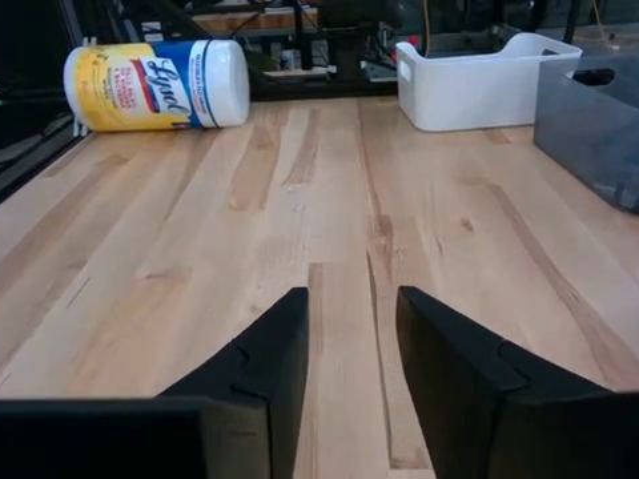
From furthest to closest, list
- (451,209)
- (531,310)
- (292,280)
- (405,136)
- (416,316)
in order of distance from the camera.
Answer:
(405,136) > (451,209) > (292,280) > (531,310) > (416,316)

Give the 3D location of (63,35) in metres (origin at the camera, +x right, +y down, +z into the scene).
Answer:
(-0.400, -0.319, 0.667)

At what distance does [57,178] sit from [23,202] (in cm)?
5.5

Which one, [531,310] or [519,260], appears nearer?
[531,310]

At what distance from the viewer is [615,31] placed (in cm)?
392.9

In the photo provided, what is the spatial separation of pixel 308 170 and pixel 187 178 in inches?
5.04

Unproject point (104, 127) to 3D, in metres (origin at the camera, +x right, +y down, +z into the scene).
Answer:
(-0.281, -0.147, 0.563)

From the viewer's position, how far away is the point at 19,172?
488 mm

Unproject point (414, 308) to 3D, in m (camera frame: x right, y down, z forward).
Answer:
(0.020, 0.014, 0.091)

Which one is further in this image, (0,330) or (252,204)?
(252,204)

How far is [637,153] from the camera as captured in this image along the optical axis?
329 mm

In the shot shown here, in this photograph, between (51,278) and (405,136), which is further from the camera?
(405,136)

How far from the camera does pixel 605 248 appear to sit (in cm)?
31.8

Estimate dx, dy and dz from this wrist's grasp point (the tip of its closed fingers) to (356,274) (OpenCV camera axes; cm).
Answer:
(1.5, 0.7, 20.2)

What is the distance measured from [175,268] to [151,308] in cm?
4.4

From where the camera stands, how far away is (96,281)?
0.320 metres

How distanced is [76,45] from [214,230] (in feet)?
1.444

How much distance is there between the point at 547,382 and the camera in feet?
0.201

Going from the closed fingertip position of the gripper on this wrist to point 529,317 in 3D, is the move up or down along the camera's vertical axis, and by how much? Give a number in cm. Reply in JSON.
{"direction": "down", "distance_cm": 3.0}

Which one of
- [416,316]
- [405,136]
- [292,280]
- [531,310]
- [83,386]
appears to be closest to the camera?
[416,316]

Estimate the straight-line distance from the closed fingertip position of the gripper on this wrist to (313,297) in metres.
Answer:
0.186

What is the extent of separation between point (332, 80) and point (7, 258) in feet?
1.608

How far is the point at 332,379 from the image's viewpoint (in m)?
0.238

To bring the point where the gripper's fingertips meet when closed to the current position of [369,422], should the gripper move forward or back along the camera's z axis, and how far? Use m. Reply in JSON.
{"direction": "forward", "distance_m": 0.106}

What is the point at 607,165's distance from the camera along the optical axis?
362 mm

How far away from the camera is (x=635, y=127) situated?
1.053 ft

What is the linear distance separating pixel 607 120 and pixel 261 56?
489 mm
